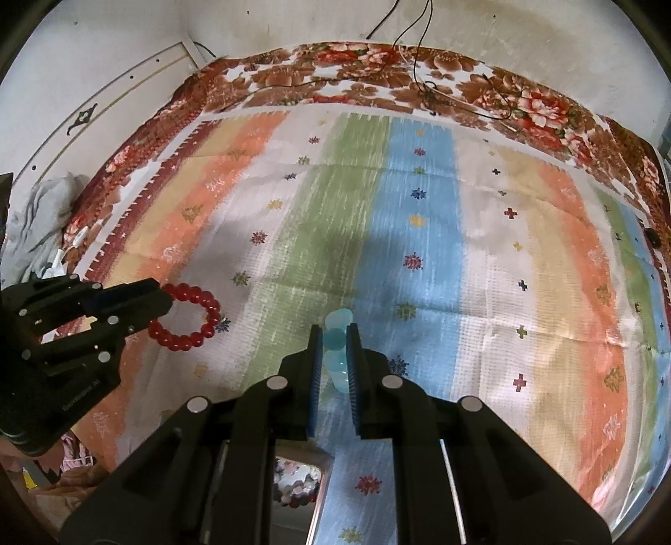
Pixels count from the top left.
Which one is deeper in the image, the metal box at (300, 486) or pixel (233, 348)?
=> pixel (233, 348)
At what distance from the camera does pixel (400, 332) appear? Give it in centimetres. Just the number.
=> 24.5
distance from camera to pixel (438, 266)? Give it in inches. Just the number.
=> 10.8
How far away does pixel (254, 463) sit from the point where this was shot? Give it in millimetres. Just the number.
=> 46
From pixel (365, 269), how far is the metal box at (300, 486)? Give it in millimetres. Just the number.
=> 235
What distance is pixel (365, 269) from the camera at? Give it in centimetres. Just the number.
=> 28.2
